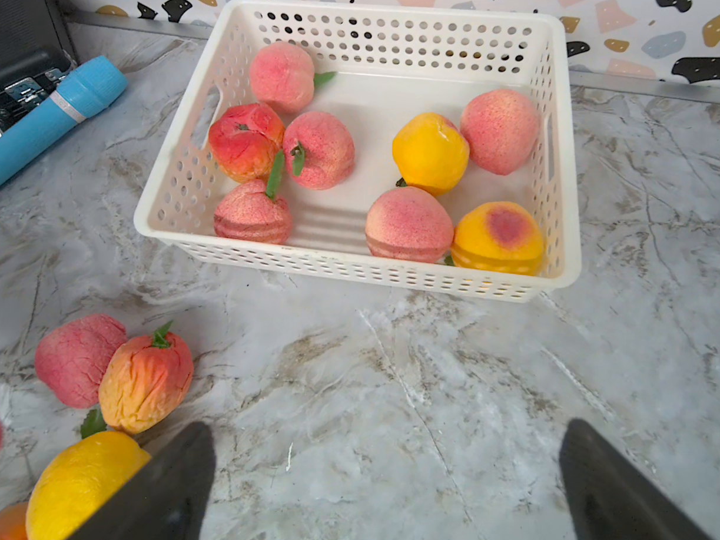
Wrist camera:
What is the two-direction offset between the gripper axis and the pink peach at (280, 65)?
The lateral and vertical move bringing the gripper in line with the pink peach at (280, 65) is 10.8 cm left and 3.8 cm up.
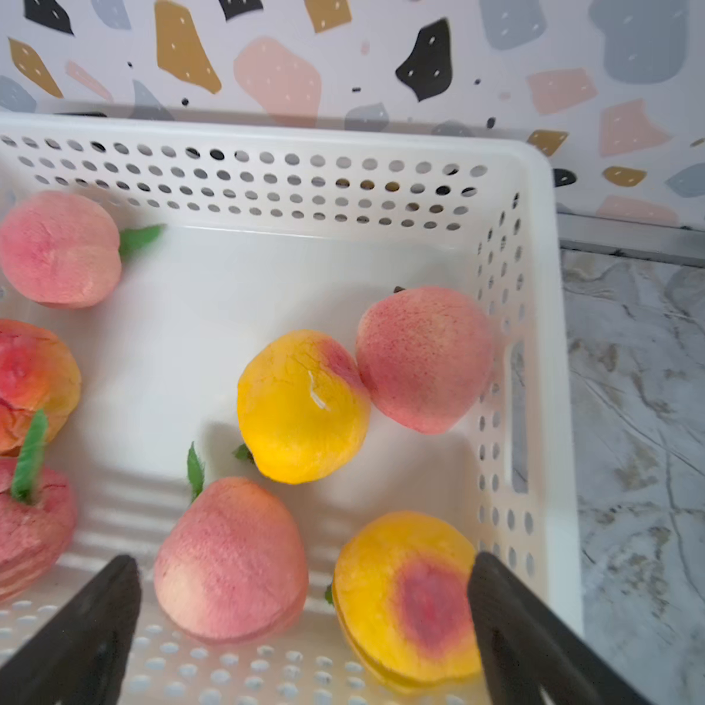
What is the two-direction offset between the gripper axis and the white perforated plastic basket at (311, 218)?
The lateral and vertical move bringing the gripper in line with the white perforated plastic basket is 0.2 cm right and 4.3 cm up.
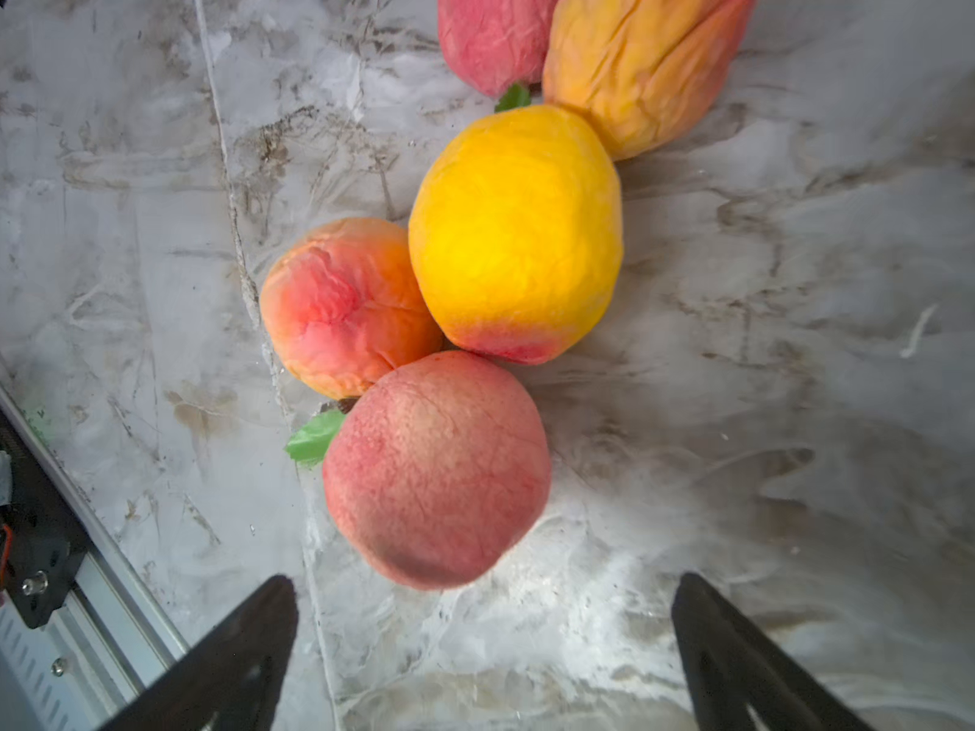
What is the two-direction offset between the gripper axis and the peach at (439, 458)?
The lateral and vertical move bringing the gripper in line with the peach at (439, 458) is 1.3 cm left and 1.9 cm up.
